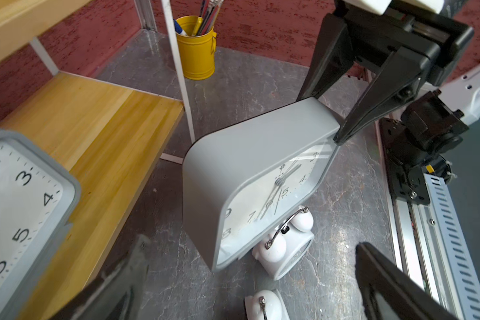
Which way should I jog the tool to line it up with the clock at (9, 193), left or right?
Answer: Left.
